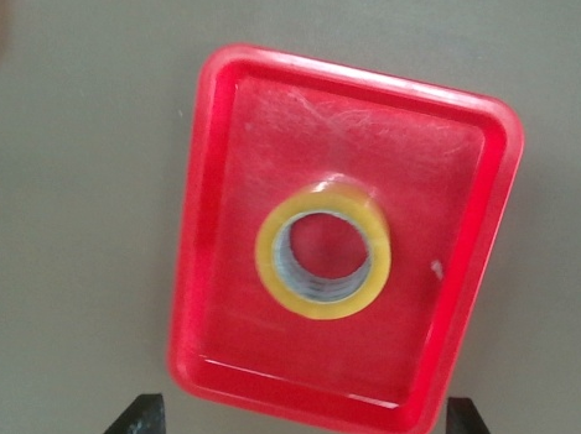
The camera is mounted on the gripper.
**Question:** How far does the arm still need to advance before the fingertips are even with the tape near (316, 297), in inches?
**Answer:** 9.9

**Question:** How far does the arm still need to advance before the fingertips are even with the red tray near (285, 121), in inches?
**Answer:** 10.6

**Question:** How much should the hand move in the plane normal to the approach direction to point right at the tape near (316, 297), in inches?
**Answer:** left by 0.4; down by 1.0

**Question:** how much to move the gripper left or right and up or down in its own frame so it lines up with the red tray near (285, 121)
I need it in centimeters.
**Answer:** left by 3.6; up by 12.7

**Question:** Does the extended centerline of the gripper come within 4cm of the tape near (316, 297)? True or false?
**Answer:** True.

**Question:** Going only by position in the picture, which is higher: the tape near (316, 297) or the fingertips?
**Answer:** The tape near (316, 297).

